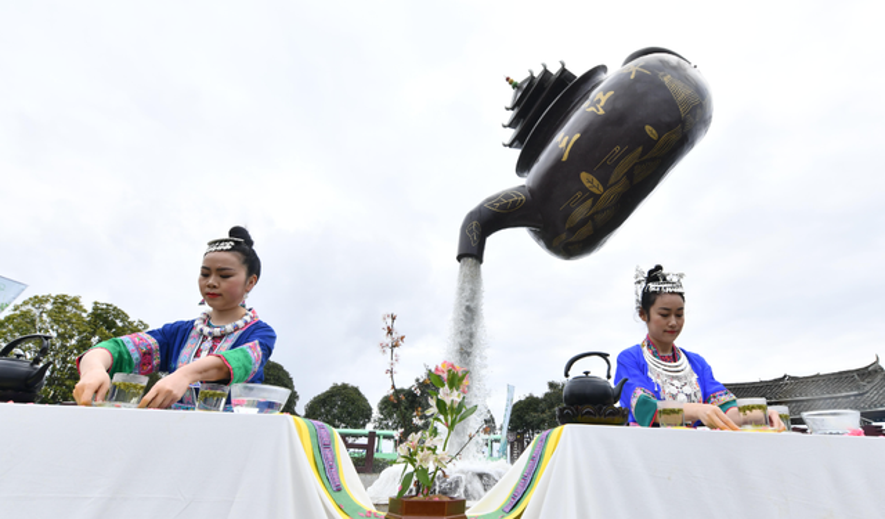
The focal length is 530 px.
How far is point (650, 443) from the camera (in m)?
1.320
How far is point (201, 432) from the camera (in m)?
1.224
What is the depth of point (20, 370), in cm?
148.7
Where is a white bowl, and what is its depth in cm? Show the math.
Pixel: (257, 397)
Opposite edges: (231, 397), (288, 399)
Size in the image = √((288 - 231)² + (399 - 397)²) = 57 px
True size ≈ 16.0 cm
Depth = focal length × true size / size in the image = 530 × 16.0 / 57 = 148.8 cm
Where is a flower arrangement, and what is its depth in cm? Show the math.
Pixel: (429, 439)
Opposite edges: (400, 497), (459, 367)
Size in the image = √((459 - 400)² + (497 - 367)²) = 143 px
True size ≈ 43.6 cm
Depth = focal length × true size / size in the image = 530 × 43.6 / 143 = 161.6 cm
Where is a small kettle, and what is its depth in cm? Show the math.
Pixel: (591, 385)
Opposite edges: (566, 382), (622, 388)
Size in the image = √((622 - 566)² + (388 - 382)²) = 56 px
True size ≈ 17.8 cm
Depth = focal length × true size / size in the image = 530 × 17.8 / 56 = 168.5 cm
